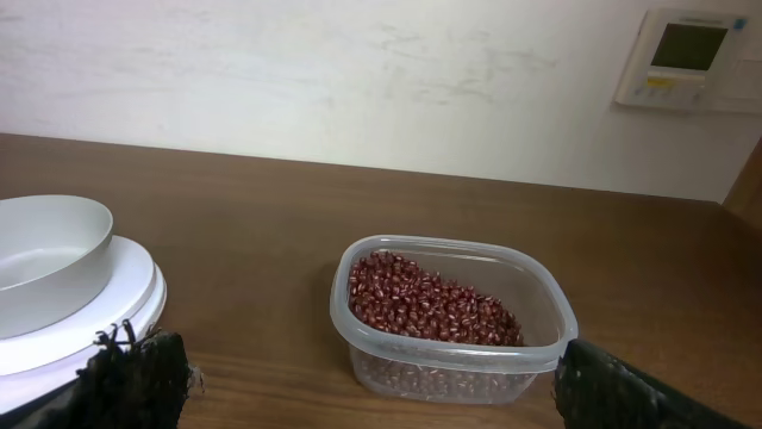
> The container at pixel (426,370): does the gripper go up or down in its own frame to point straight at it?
Down.
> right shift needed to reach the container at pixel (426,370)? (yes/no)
yes
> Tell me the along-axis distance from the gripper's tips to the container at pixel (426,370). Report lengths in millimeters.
Approximately 108 millimeters.
